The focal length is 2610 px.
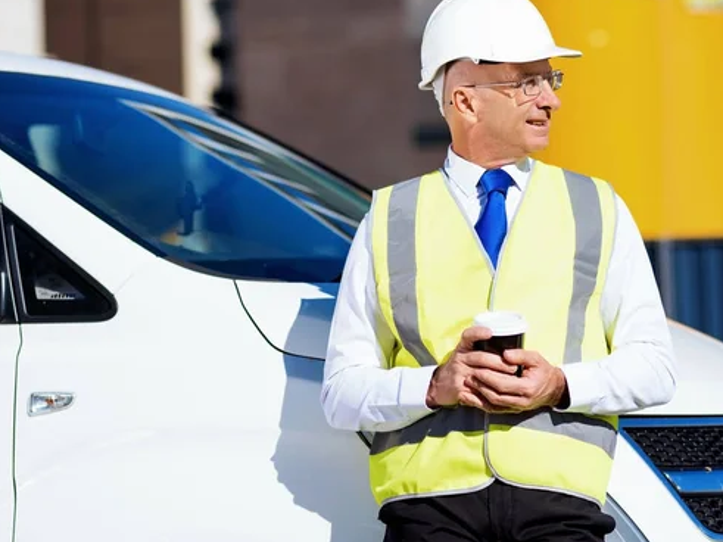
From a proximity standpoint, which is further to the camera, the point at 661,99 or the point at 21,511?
the point at 661,99

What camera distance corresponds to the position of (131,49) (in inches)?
853

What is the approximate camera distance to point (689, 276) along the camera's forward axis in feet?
37.8

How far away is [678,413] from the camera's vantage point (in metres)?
4.93

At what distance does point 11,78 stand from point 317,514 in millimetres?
1857

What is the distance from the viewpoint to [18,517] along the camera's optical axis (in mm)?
4789

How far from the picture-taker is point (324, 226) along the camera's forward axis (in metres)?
6.20

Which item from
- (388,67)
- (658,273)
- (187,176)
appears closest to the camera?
(187,176)

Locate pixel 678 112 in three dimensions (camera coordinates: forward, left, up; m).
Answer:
(11.88, -1.44, 0.72)

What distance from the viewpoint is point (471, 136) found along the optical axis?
466 centimetres

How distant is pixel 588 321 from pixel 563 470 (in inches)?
11.3

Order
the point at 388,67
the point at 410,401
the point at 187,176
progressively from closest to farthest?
1. the point at 410,401
2. the point at 187,176
3. the point at 388,67

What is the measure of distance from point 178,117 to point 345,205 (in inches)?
19.6

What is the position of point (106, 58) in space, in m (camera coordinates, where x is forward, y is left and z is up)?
(21.72, 2.12, 1.77)

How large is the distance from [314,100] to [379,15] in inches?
41.4

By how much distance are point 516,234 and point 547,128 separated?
0.88ft

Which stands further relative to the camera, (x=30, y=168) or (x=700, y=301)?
(x=700, y=301)

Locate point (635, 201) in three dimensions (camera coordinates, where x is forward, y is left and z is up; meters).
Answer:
(11.61, -1.22, 0.31)

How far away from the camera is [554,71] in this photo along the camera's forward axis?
4725mm

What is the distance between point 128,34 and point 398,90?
9.72 ft

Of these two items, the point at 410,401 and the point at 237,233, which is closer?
the point at 410,401

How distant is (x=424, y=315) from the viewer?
441cm

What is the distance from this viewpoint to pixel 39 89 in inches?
246
